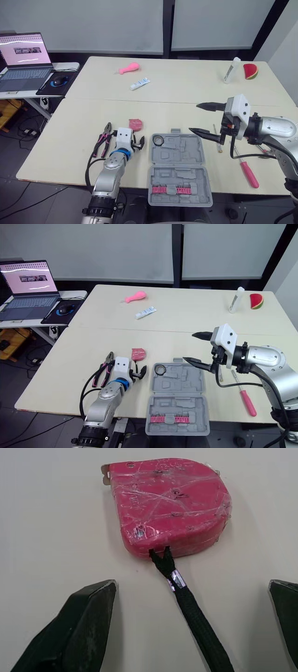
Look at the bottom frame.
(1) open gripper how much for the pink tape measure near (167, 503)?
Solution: 53mm
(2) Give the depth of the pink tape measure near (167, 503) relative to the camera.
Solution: 105mm
